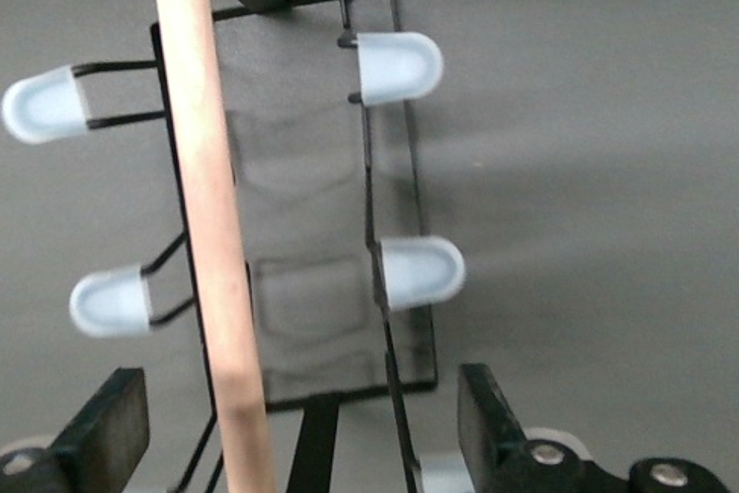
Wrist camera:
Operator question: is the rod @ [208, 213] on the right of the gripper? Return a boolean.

false

